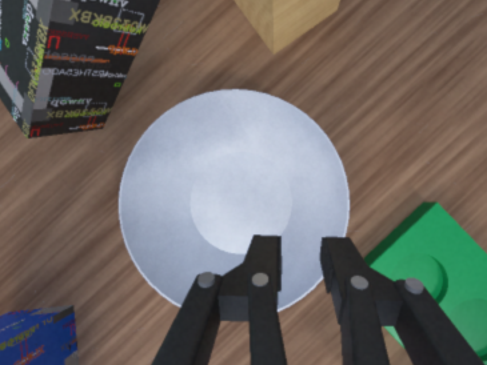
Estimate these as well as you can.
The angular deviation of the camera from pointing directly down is 8 degrees.
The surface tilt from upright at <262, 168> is 90 degrees.
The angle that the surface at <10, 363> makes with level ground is 90 degrees.
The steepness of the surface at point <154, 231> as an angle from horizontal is 50 degrees.
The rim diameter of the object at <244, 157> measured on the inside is 5in.
